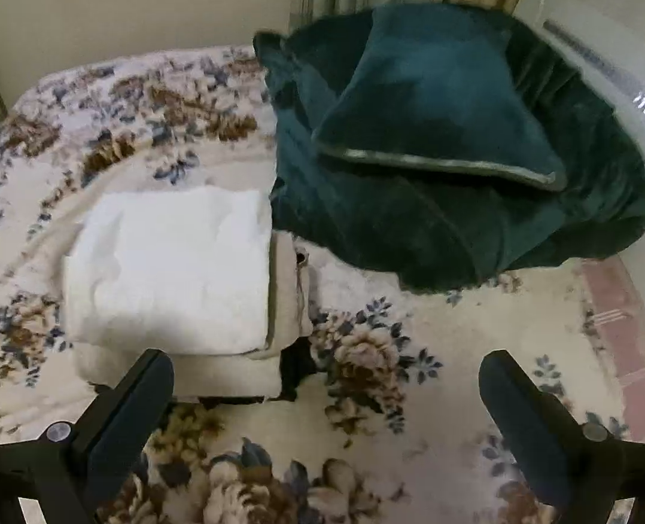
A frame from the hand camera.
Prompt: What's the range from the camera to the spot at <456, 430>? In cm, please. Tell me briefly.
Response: Roughly 53.1 centimeters from the viewpoint.

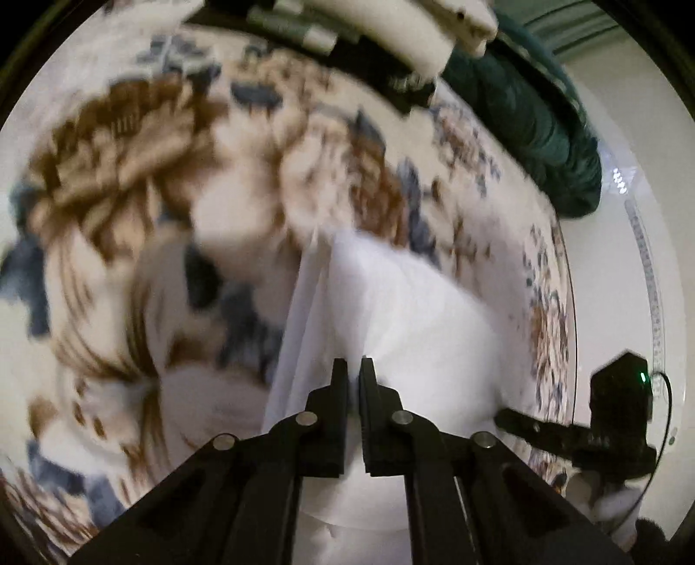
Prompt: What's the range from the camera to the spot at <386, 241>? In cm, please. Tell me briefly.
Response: Roughly 21.0 centimeters from the viewpoint.

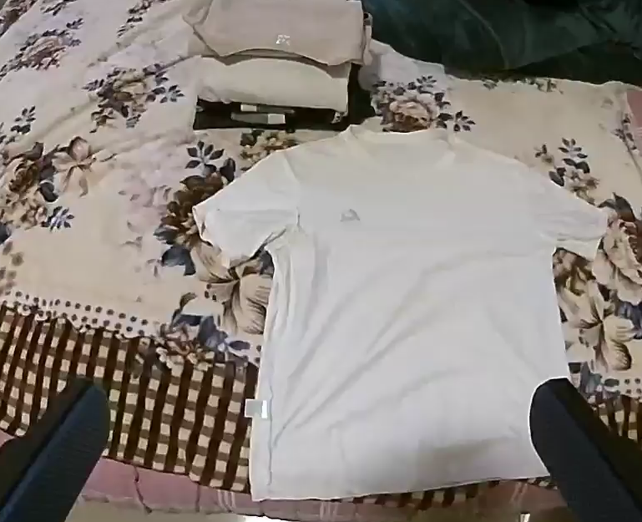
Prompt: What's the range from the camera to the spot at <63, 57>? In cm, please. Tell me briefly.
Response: Roughly 108.8 centimeters from the viewpoint.

